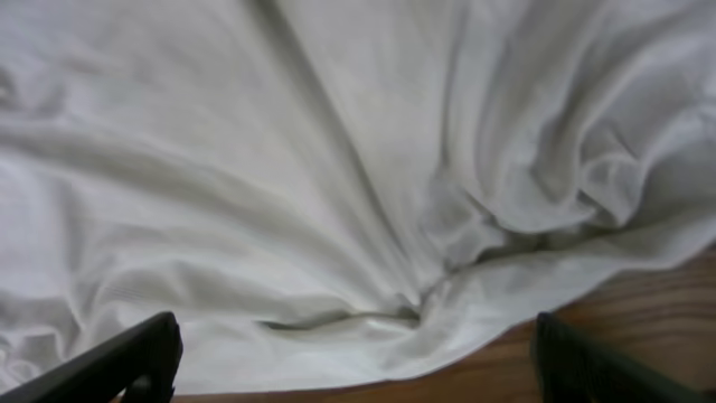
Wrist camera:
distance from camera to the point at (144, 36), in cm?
Looks like 14.6 cm.
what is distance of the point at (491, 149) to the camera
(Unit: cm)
Approximately 18.4 cm.
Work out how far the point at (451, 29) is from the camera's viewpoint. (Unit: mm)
Depth: 160 mm.
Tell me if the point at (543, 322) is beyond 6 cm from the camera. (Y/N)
Y.
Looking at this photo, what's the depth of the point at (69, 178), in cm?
16.2 cm.
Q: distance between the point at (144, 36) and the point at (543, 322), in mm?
174 mm
